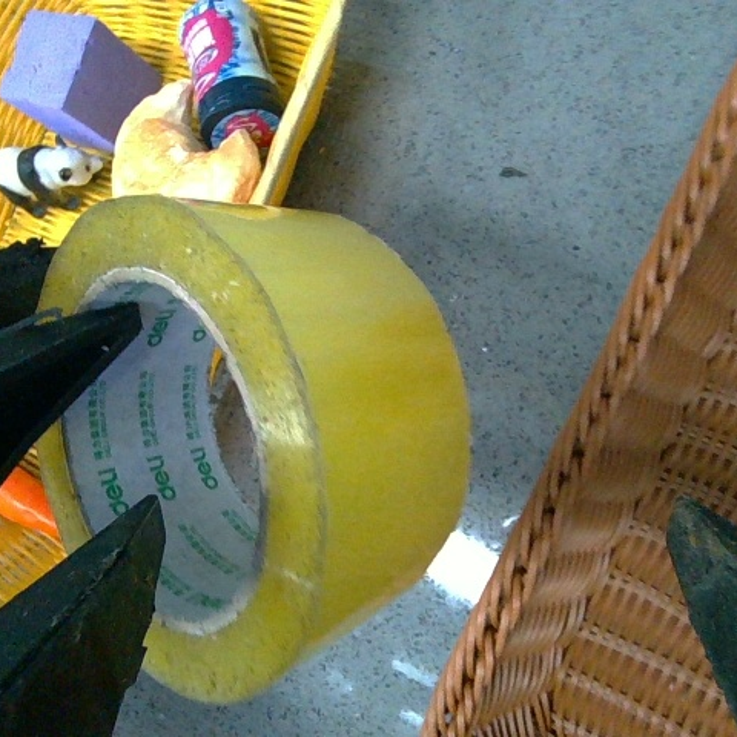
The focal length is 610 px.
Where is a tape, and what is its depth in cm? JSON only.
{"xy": [321, 384], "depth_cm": 10.5}
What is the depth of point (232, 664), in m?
0.120
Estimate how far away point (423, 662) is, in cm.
29.0
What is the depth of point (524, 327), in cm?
29.2
